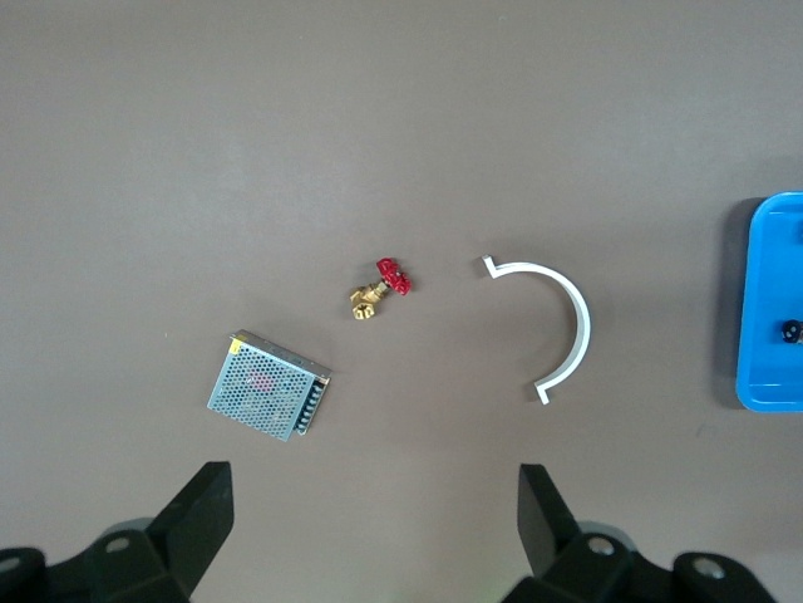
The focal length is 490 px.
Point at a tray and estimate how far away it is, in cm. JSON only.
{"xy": [765, 392], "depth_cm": 60.2}
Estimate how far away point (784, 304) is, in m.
0.595
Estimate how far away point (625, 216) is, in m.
0.583
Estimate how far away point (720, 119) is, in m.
0.561
